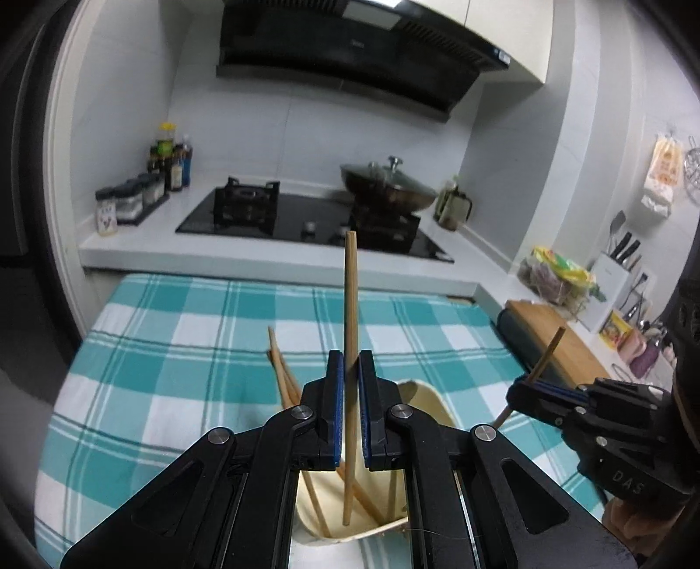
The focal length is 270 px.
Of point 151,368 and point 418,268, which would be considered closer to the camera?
point 151,368

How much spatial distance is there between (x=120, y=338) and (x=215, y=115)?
84.8 cm

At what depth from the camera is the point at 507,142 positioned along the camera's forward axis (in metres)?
0.781

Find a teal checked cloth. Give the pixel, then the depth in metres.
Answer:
[175,350], 0.343 metres

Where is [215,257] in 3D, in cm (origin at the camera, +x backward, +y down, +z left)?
(-48.6, -6.4, 26.0)

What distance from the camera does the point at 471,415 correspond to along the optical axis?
37.1cm

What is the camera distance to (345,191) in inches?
40.71

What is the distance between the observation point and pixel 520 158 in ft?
2.400

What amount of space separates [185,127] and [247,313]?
830mm

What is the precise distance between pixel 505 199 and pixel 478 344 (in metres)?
0.604

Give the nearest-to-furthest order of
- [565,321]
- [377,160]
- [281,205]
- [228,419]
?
[228,419]
[565,321]
[281,205]
[377,160]

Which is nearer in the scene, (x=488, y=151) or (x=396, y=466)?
(x=396, y=466)

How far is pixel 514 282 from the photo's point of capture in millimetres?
760

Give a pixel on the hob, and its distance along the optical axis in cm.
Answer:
(306, 215), 77.8 cm

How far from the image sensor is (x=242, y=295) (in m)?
0.489

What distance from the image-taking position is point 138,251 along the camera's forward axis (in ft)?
1.416

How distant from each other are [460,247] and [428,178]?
384mm

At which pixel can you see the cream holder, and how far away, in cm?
[431,405], 24.2 cm

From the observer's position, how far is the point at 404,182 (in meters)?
0.711

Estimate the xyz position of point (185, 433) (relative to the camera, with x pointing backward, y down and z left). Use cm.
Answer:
(-24.8, 17.2, 19.4)

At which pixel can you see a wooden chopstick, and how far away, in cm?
(350, 307), 14.5 cm
